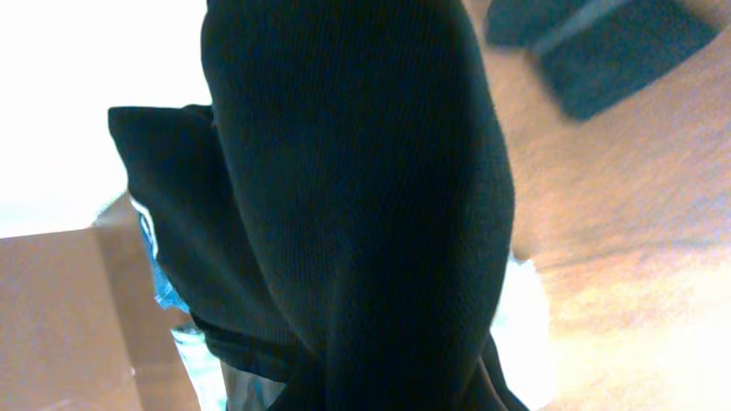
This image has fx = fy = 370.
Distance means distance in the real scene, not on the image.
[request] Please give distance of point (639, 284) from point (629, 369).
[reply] I'd say 8.3 cm.
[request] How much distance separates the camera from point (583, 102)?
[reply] Looks like 34.9 cm.
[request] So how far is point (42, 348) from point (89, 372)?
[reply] It comes to 11.5 cm.
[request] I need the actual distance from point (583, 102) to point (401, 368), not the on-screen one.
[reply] It's about 37.0 cm.
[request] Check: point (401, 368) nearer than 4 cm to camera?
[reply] No
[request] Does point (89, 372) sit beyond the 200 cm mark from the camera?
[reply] No
